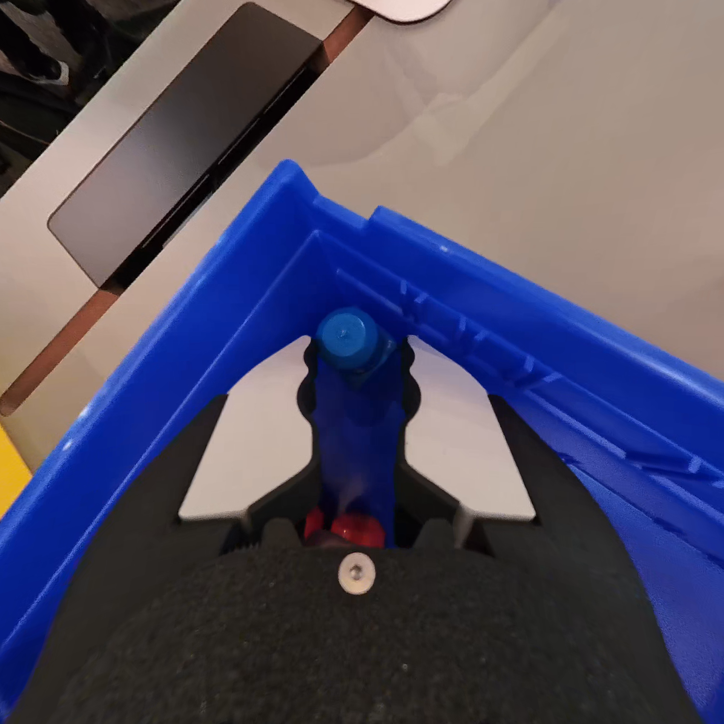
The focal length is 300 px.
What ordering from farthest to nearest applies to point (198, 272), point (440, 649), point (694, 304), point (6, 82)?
point (6, 82), point (694, 304), point (198, 272), point (440, 649)

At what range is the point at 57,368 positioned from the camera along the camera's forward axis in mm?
228

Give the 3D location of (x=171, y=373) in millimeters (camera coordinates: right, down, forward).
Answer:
(-63, 4, 101)

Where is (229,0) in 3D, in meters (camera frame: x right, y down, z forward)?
(-0.114, -0.311, 0.262)

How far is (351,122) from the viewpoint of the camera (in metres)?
0.21

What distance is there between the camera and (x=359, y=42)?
0.23 m

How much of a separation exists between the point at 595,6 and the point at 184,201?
1.004 feet

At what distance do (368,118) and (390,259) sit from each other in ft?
0.59

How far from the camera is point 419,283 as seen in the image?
3.85 inches

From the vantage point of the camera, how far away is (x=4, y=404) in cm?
23.3

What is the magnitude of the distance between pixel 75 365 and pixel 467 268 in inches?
11.12

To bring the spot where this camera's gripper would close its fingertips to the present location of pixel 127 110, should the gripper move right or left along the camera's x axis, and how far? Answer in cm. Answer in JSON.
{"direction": "left", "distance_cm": 20.2}

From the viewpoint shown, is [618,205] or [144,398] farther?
[618,205]

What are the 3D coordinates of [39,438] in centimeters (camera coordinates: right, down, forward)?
(-23.3, 5.6, 22.0)

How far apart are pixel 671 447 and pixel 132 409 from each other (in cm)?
16.0

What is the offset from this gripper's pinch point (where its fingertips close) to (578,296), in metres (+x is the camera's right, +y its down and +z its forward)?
(0.119, -0.026, 0.022)

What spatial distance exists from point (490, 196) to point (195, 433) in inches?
7.90

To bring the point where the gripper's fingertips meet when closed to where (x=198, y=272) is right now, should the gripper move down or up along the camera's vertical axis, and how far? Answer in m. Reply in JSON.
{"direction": "up", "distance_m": 0.018}

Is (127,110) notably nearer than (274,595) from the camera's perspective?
No

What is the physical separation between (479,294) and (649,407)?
0.05m

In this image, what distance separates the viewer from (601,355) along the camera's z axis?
0.07 m

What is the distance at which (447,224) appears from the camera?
0.616 feet

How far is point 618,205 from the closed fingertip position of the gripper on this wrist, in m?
0.17

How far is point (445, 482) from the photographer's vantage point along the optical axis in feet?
0.22

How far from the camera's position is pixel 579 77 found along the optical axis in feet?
0.61

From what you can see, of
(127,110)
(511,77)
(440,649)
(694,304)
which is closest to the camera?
(440,649)
